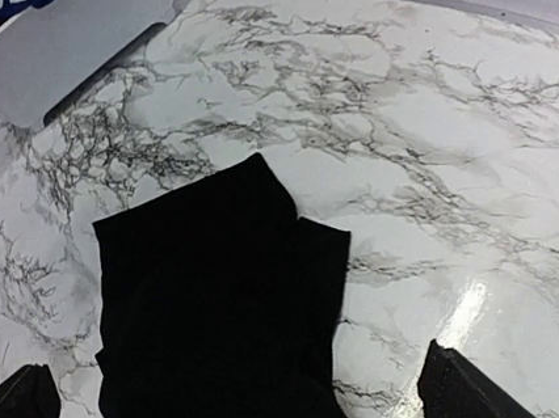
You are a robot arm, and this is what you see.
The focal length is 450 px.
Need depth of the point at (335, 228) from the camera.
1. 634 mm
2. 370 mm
2
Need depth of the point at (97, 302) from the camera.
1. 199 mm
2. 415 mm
2
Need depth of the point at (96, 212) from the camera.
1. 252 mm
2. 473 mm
2
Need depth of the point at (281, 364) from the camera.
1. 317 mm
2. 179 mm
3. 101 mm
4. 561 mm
1
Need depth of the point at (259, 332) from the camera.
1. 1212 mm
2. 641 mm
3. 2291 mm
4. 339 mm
4
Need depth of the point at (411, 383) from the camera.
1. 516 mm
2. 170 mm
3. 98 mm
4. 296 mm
4
